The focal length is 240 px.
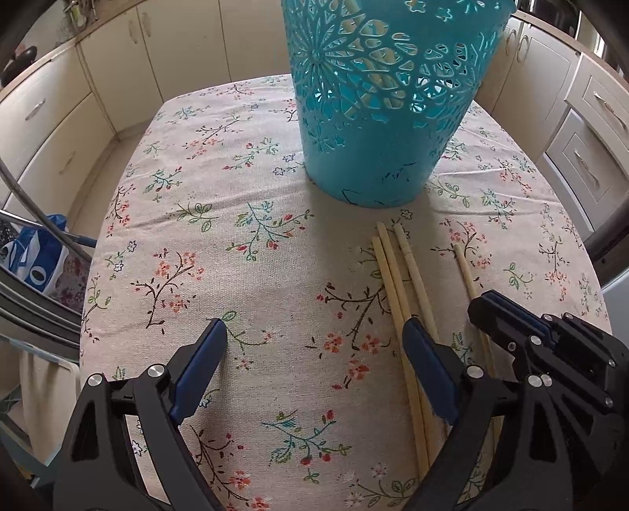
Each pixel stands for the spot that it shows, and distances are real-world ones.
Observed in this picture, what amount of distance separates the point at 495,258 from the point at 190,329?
21.3 centimetres

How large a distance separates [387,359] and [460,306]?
60 mm

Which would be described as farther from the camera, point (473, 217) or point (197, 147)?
point (197, 147)

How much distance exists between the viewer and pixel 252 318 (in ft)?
0.41

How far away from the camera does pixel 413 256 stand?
0.478ft

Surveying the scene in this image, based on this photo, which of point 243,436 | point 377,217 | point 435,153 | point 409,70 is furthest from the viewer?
point 377,217

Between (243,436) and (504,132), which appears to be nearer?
(243,436)

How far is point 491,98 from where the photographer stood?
0.66m

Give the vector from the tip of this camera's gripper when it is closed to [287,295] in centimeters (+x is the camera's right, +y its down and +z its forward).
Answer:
(-1.4, -1.3, 0.2)

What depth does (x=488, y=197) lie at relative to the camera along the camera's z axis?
17.6 cm

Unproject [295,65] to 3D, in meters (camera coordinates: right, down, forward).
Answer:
(-0.010, -0.103, 0.101)

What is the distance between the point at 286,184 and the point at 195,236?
0.07 metres

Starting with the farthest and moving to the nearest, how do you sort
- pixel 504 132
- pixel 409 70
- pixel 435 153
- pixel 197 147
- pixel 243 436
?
pixel 504 132
pixel 197 147
pixel 435 153
pixel 243 436
pixel 409 70

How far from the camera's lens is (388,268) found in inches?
5.56

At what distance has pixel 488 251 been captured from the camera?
149mm

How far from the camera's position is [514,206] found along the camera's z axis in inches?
6.79

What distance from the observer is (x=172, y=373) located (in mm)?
71

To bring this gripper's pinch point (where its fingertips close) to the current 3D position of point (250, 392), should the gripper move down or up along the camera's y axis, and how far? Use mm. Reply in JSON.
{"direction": "down", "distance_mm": 34}

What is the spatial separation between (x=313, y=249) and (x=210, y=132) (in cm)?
17.5

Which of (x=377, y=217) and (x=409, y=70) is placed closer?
(x=409, y=70)

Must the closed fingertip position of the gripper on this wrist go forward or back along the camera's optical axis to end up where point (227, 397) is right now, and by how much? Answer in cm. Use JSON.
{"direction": "back", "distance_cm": 2.8}

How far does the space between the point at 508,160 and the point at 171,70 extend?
1275 millimetres

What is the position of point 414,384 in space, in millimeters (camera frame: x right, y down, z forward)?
(54, 68, 107)

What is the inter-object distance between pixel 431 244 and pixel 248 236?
0.400 ft

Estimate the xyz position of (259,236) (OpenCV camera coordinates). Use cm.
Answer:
(-3.4, -1.3, 15.1)

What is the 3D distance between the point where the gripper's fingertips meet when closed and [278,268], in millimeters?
36

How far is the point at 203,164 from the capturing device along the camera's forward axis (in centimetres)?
18.6
